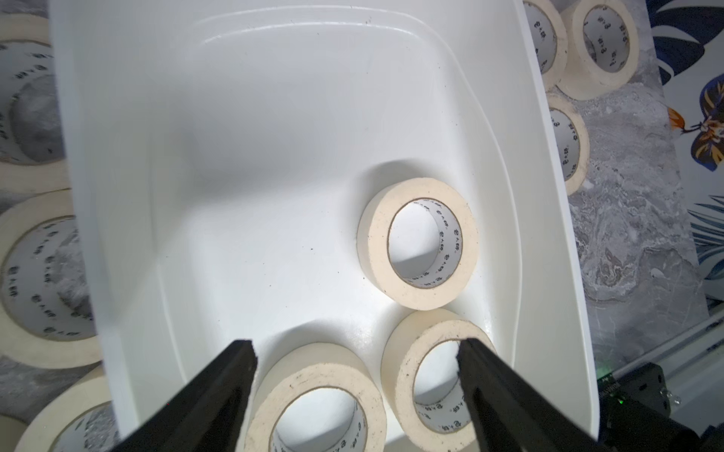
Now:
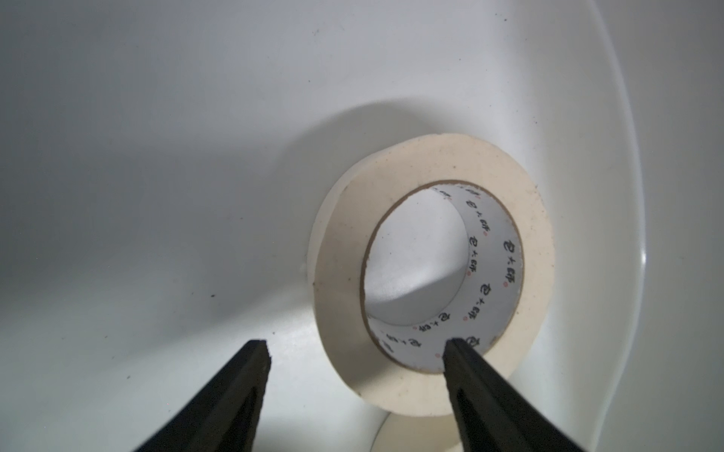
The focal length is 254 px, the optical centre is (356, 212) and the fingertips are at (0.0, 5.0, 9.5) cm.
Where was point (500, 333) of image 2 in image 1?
[451, 273]
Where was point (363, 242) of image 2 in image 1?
[389, 221]
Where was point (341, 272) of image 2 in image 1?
[379, 232]
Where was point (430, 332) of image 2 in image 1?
[418, 279]
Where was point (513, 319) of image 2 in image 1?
[458, 267]
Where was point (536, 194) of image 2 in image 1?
[467, 207]
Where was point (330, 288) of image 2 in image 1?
[376, 240]
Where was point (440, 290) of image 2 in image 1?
[425, 260]
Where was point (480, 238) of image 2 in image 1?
[444, 231]
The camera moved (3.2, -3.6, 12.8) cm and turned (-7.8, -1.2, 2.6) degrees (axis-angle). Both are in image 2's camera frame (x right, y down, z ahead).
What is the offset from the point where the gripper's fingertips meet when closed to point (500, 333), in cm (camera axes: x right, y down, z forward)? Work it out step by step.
In image 1: (451, 273)
Lens distortion: small
With the camera's turn undone = (451, 273) rotated by (7.8, 1.2, -2.6) degrees = (457, 233)
Disparity in y = 233 - 333 = -100 px
Pixels from centre = 233 - 212 = 21 px
Depth = (focal length * move down - pixels from centre * move ahead) / disparity = (254 * (-3.6) - 21 * 12.8) / (-100) = (-914.4 - 268.8) / (-100) = -1183.2 / (-100) = 11.8 cm
Right of the camera: about 6.7 cm
Down from the camera: about 5.3 cm
Offset = (right, down, depth) - fingertips = (6.7, 5.3, 11.8) - (0.0, 5.0, 9.5) = (6.7, 0.3, 2.3) cm
Is that point where the fingertips would close? no
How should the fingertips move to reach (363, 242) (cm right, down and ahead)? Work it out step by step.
In image 1: (389, 221)
Lens distortion: small
With the camera's turn undone = (389, 221) rotated by (7.8, 1.2, -2.6) degrees = (394, 185)
Disparity in y = 185 - 242 = -57 px
Pixels from centre = 185 - 212 = -27 px
Depth = (focal length * move down - pixels from centre * move ahead) / disparity = (254 * (-3.6) - (-27) * 12.8) / (-57) = (-914.4 - (-345.6)) / (-57) = -568.8 / (-57) = 10.0 cm
Right of the camera = (x - centre x) * depth / focal length = (363 - 356) * 10.0 / 254 = 0.3 cm
Down from the camera = (y - centre y) * depth / focal length = (242 - 212) * 10.0 / 254 = 1.2 cm
Offset = (right, down, depth) - fingertips = (0.3, 1.2, 10.0) - (0.0, 5.0, 9.5) = (0.3, -3.8, 0.5) cm
Is that point where the fingertips would close? no
